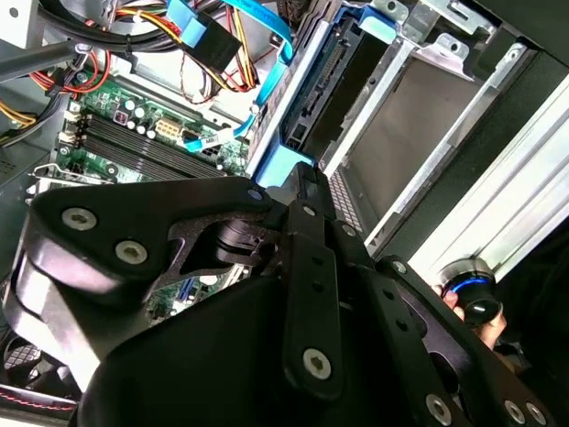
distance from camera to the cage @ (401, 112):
28 cm
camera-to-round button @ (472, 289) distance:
41 cm
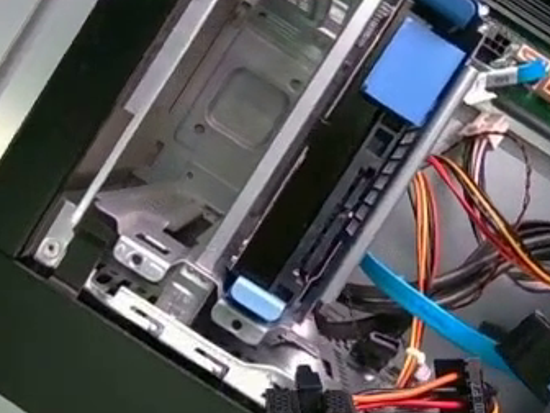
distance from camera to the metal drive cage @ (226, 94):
35 cm
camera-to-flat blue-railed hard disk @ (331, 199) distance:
20 cm
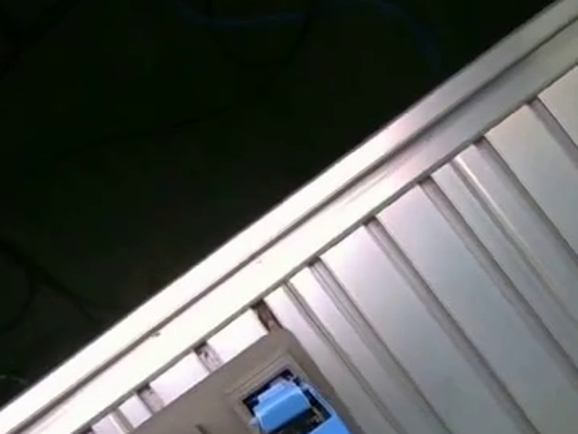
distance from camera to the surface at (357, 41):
130 cm
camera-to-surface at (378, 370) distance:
36 cm
